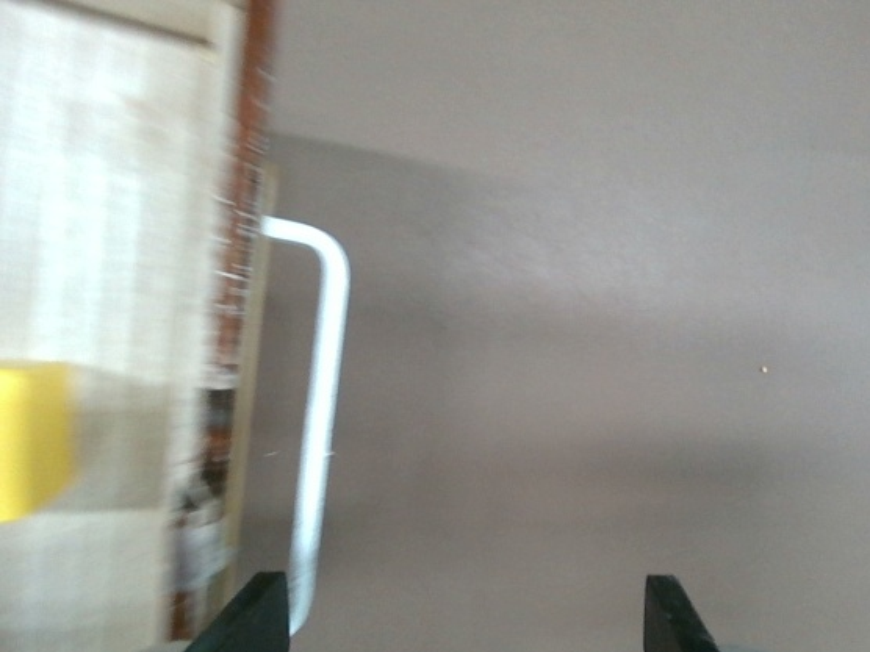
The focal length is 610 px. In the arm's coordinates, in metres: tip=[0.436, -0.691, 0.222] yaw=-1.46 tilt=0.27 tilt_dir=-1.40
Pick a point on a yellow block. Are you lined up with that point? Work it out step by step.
Yellow block: at (36, 407)
Spot straight below the gripper: (392, 457)
Error right in the picture ≈ -0.174 m
Error up in the picture ≈ 0.047 m
Picture right, in the arm's axes = (cos(yaw), sin(yaw)) = (cos(-1.46), sin(-1.46)) = (0.111, -0.994)
Picture up, in the arm's axes = (-sin(yaw), cos(yaw)) = (0.994, 0.111)
Move = error right · picture right + error up · picture up = -0.174 · (0.111, -0.994) + 0.047 · (0.994, 0.111) = (0.027, 0.178) m
Target = tip + move = (0.436, -0.691) + (0.027, 0.178) = (0.463, -0.513) m
Length of the move = √(0.027² + 0.178²) = 0.180 m
Lined up (within 0.02 m)? 0.180 ≥ 0.02, so no
